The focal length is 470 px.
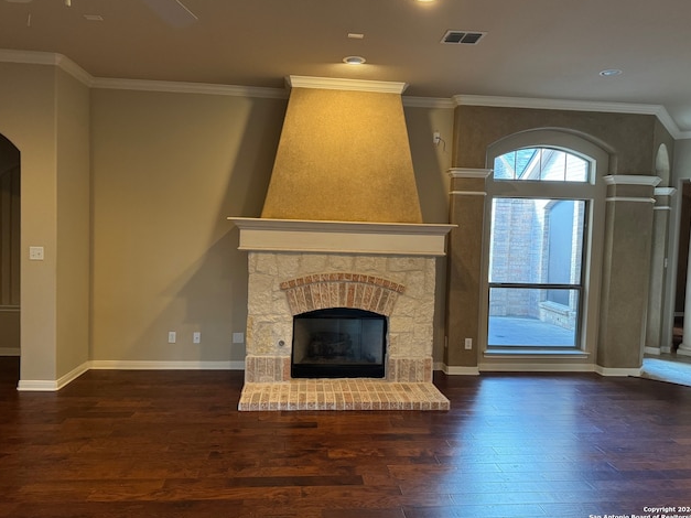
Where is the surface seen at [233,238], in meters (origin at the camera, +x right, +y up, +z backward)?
(-1.11, 0.20, -4.63)

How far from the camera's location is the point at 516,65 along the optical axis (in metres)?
3.75

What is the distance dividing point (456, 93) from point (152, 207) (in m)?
3.15

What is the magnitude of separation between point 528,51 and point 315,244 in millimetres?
2203

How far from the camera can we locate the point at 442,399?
3866mm

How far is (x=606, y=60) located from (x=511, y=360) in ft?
9.76

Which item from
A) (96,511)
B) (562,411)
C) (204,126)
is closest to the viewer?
(96,511)

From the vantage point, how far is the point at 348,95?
4286 mm

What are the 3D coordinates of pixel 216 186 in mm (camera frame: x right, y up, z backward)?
(-1263, 707, -4591)

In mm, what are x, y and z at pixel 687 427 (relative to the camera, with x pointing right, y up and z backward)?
(2597, -1278, -3594)

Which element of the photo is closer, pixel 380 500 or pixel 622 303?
pixel 380 500

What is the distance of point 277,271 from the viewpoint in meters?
4.09

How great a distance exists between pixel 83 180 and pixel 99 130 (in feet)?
1.68

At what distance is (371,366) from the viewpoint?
14.3 ft

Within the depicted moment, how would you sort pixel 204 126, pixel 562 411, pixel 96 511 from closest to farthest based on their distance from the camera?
pixel 96 511 → pixel 562 411 → pixel 204 126

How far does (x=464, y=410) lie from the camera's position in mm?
3809

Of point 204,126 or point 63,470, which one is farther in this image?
point 204,126

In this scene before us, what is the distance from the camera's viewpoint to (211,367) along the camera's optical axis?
4677 millimetres

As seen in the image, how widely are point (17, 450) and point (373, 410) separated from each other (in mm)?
2403

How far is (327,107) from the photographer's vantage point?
13.9ft

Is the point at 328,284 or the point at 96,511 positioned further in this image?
the point at 328,284

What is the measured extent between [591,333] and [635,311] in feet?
1.59

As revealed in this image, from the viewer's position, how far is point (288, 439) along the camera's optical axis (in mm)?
3166
